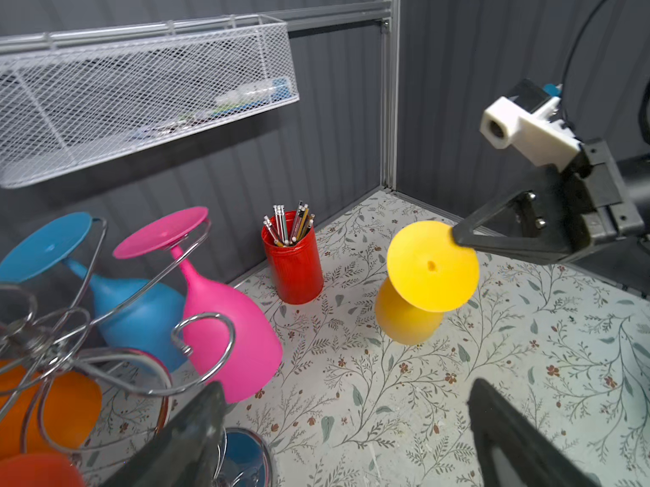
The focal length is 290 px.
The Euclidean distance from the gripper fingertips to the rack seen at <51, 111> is 40.5 cm.
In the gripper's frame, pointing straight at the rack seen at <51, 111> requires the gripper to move up.
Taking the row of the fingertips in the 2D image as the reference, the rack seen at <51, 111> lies above it.
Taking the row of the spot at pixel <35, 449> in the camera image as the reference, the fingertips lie above it.
